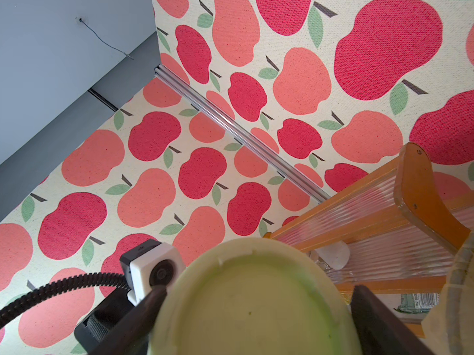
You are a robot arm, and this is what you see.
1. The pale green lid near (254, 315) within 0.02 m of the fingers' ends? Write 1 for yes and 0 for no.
1
